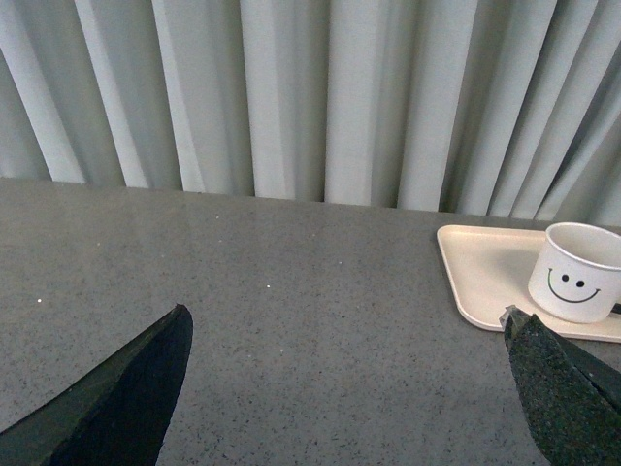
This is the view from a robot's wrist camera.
In the gripper's forward direction, the gap from the tips to the mug at x=574, y=282 measures 259 mm.
In the left-right direction, the mug at x=574, y=282 is displaced from the claw by 279 mm to the right.
